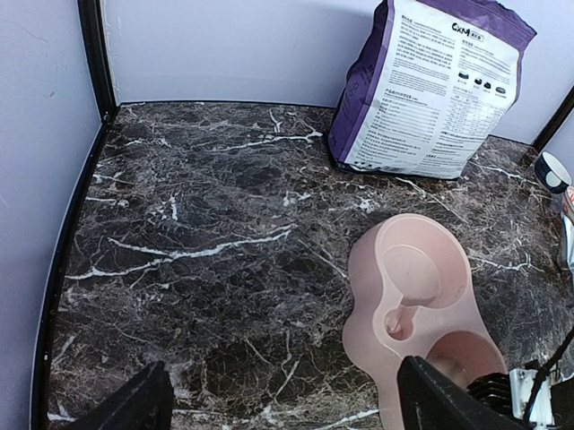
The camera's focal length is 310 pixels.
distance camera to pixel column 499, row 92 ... 13.7 inches.
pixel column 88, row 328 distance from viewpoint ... 10.6 inches.
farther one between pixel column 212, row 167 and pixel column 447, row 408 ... Pixel column 212, row 167.
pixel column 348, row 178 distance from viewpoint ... 18.1 inches.
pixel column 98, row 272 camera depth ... 12.1 inches.
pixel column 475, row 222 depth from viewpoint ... 17.9 inches.
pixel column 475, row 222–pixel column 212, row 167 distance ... 17.3 inches.
